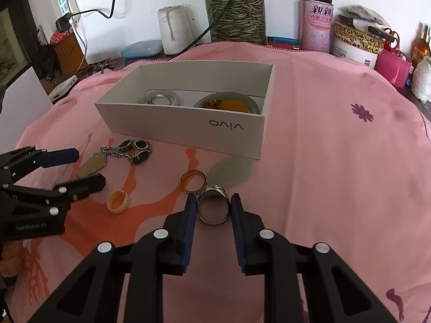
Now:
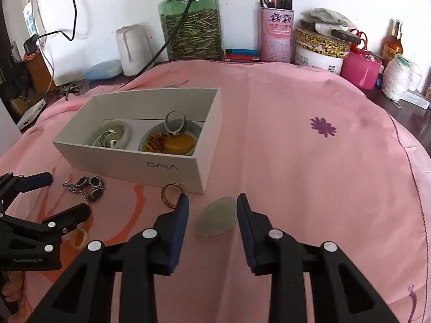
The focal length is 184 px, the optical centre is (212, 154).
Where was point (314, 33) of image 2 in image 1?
[352, 28]
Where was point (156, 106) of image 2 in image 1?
[208, 77]
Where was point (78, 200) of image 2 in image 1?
[119, 163]
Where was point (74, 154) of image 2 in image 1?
[120, 115]
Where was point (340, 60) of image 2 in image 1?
[375, 56]
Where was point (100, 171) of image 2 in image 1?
[146, 134]
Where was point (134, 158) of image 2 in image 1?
[195, 115]
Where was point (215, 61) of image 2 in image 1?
[259, 45]
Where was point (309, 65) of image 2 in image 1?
[347, 58]
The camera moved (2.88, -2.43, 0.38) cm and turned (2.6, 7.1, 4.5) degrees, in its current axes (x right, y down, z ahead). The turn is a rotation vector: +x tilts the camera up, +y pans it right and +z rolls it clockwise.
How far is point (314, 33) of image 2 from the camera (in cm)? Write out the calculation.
In image 1: (352, 28)
Lens distortion: too large to triangulate
Depth ≈ 22.3 cm
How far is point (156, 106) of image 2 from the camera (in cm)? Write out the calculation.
In image 1: (208, 77)
Lens distortion: too large to triangulate
Depth ≈ 20.8 cm
